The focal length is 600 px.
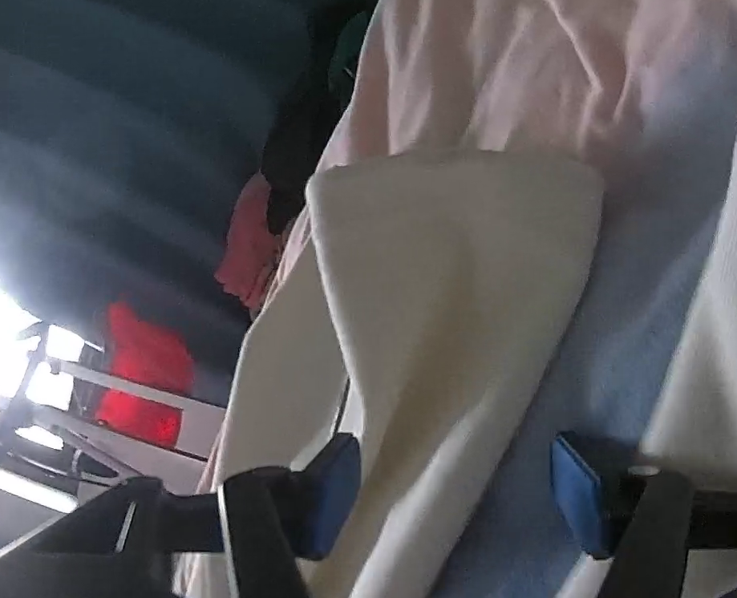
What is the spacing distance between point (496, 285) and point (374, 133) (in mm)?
207

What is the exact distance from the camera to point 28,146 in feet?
4.312

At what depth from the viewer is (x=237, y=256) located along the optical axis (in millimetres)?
1300

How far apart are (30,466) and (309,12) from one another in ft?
5.335

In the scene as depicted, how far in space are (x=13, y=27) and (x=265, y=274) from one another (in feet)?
3.153

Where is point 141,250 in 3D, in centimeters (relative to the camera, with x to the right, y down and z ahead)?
(-57.9, -12.3, 144.0)

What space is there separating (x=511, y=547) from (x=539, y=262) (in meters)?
0.087

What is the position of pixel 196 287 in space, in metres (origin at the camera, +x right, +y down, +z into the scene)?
(-0.440, -0.031, 1.480)

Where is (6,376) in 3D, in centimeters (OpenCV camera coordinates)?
(-75.7, 15.2, 106.5)

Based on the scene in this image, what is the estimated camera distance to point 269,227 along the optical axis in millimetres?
1261

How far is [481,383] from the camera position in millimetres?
184

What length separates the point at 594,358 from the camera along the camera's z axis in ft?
0.512

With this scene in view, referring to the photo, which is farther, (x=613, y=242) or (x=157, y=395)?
(x=157, y=395)

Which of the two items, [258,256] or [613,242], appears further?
[258,256]

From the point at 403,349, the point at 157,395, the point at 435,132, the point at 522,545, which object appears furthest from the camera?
the point at 157,395

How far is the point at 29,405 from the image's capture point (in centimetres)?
96.3

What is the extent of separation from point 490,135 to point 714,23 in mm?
124

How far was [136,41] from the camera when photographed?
1.310 m

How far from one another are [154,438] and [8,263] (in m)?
0.676

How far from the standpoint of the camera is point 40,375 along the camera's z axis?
3.507 feet

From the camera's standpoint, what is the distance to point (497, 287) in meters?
0.188

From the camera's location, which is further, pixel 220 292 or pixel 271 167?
pixel 220 292

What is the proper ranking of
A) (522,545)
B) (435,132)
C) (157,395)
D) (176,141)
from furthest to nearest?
(176,141) > (157,395) > (435,132) > (522,545)
